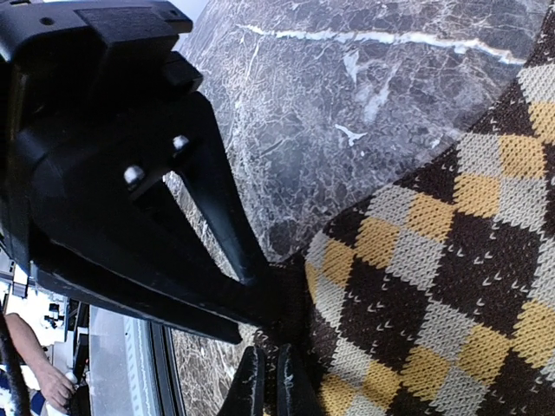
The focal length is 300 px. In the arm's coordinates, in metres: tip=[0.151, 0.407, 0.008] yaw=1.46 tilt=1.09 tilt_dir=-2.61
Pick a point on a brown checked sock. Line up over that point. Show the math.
Brown checked sock: at (434, 260)
Where the gripper would land: (270, 359)
Gap right in the picture ≈ 0.057 m
Gap up in the picture ≈ 0.027 m
Picture right, in the arm's axes = (cos(yaw), sin(yaw)) = (cos(1.46), sin(1.46)) = (0.111, 0.994)
Picture up, in the arm's axes = (-sin(yaw), cos(yaw)) = (-0.994, 0.111)
Move = gap right · picture right + gap up · picture up = 0.057 · (0.111, 0.994) + 0.027 · (-0.994, 0.111) = (-0.021, 0.060) m
New position = tip + move = (0.151, 0.407) + (-0.021, 0.060) = (0.130, 0.467) m
Distance to move = √((-0.021)² + 0.060²) = 0.064 m
Lined up before the move (within 0.02 m)? 0.064 ≥ 0.02, so no
